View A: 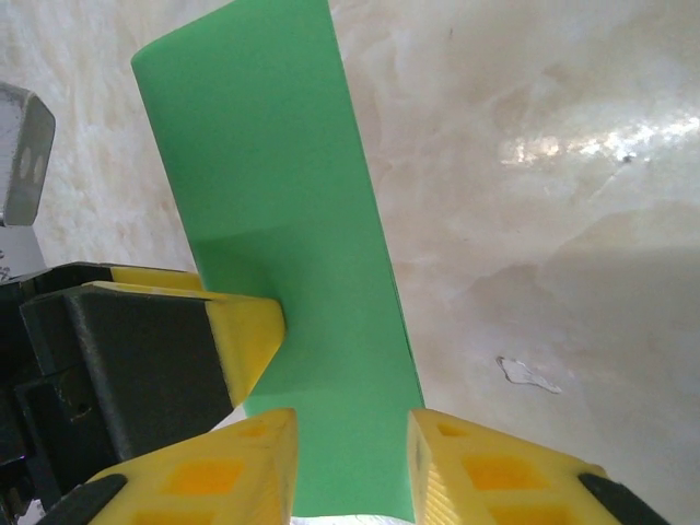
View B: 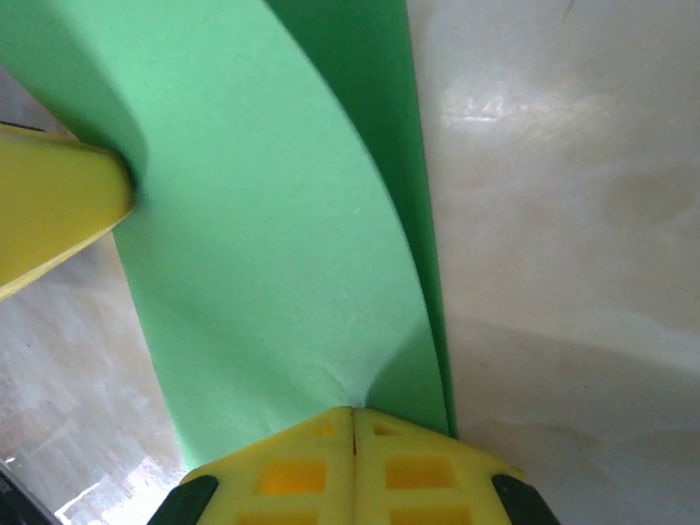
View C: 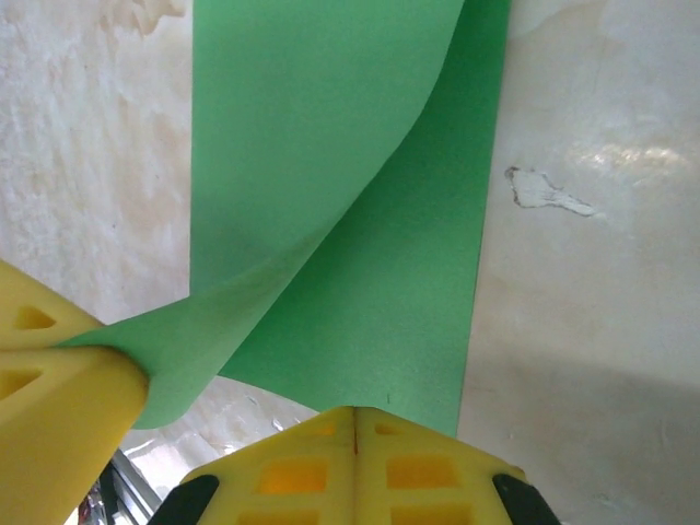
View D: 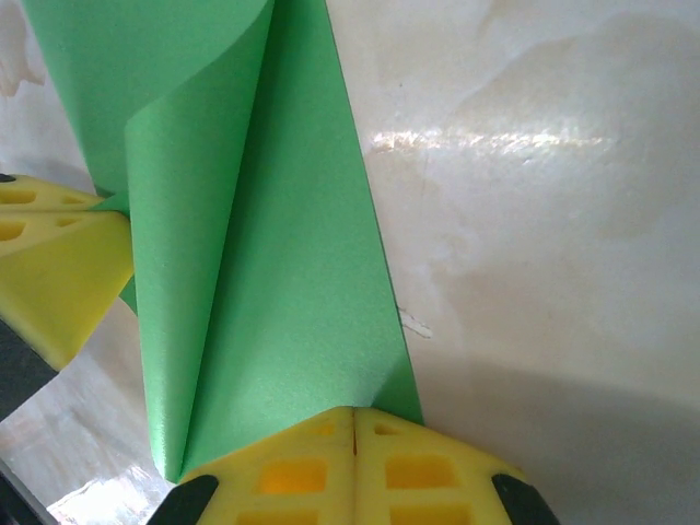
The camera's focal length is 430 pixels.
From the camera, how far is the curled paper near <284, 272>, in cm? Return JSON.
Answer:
{"value_cm": 9.1}
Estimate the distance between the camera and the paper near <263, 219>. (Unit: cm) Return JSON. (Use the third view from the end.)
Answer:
{"value_cm": 8.4}
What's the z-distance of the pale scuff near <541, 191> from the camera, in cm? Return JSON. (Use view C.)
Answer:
{"value_cm": 7.9}
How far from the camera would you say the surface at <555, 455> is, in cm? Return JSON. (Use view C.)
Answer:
{"value_cm": 8.7}
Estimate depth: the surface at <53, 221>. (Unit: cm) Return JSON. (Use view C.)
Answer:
{"value_cm": 32.9}
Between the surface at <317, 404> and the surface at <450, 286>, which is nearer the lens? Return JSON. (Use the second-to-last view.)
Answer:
{"value": "surface at <450, 286>"}
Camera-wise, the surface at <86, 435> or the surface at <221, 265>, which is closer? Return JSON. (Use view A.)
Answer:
{"value": "surface at <86, 435>"}
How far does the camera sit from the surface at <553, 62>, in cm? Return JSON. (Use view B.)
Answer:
{"value_cm": 5.1}
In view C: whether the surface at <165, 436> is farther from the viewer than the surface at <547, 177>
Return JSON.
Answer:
{"value": true}
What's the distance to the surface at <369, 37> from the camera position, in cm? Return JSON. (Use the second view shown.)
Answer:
{"value_cm": 6.0}
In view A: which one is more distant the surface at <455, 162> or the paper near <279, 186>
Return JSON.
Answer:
{"value": "paper near <279, 186>"}
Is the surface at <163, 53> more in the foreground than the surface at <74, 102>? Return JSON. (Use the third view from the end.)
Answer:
{"value": true}
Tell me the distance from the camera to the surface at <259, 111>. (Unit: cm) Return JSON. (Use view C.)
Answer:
{"value_cm": 12.9}
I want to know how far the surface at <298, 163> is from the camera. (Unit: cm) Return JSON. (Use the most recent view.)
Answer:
{"value_cm": 8.2}
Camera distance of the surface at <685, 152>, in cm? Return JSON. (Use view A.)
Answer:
{"value_cm": 7.7}
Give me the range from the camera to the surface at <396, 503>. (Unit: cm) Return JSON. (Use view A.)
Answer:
{"value_cm": 17.0}
